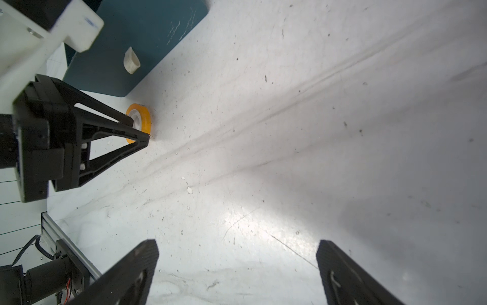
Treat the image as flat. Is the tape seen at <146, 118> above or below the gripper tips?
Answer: Above.
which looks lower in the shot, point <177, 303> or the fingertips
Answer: Point <177, 303>.
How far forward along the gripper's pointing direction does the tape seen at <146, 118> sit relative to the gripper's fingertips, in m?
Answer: 0.148 m.
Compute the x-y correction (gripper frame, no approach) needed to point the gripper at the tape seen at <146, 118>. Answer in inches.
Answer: Left: 4.6 in, then up: 1.1 in.
